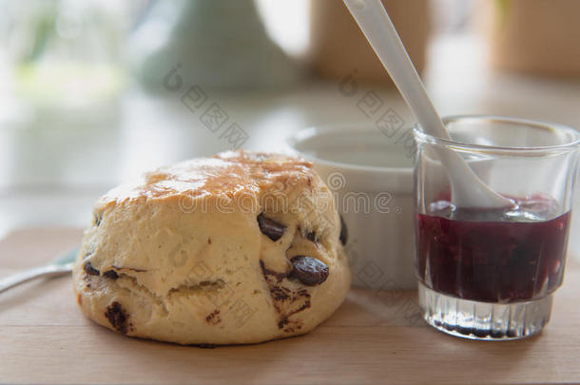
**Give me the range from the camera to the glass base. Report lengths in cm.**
about 26.9 cm

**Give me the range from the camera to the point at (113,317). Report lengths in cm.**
about 26.5 cm

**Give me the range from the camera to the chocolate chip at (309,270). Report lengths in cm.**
about 26.4 cm

